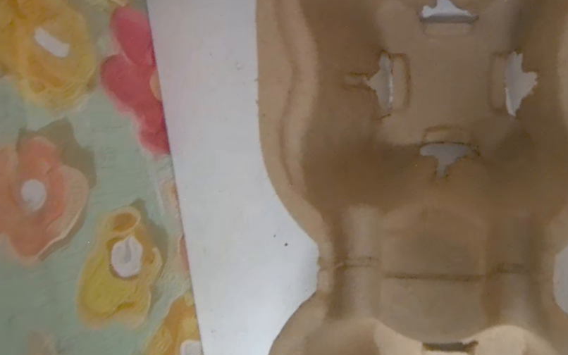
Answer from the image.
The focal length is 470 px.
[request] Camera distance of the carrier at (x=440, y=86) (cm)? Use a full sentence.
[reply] The camera's distance to the carrier at (x=440, y=86) comes out to 15.9 centimeters.
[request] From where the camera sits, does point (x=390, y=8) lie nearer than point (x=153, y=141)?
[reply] Yes
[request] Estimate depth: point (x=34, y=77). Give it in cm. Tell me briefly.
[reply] The camera is separated from point (x=34, y=77) by 17.1 centimeters.
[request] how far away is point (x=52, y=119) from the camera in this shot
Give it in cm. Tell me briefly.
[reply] The depth of point (x=52, y=119) is 17.3 centimeters.
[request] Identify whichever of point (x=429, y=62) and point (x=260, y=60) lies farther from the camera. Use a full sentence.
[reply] From the camera's viewpoint, the farther of point (x=429, y=62) and point (x=260, y=60) is point (x=429, y=62).
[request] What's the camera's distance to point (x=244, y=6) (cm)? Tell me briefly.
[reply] The camera's distance to point (x=244, y=6) comes out to 20.4 centimeters.
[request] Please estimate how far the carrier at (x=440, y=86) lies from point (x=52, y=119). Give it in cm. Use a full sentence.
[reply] As the crow flies, the carrier at (x=440, y=86) to point (x=52, y=119) is 12.3 centimeters.
